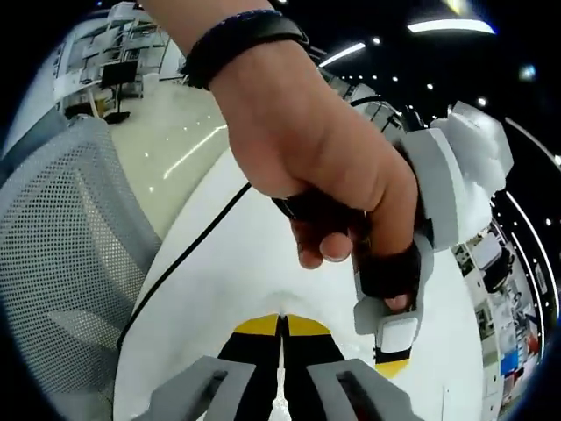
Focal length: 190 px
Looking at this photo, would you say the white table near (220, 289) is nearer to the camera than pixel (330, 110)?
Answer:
No.
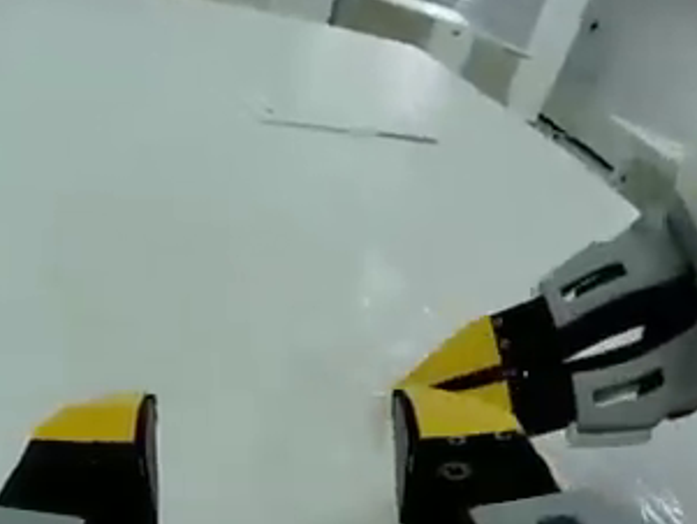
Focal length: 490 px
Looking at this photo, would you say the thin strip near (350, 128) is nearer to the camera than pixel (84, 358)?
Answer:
No.
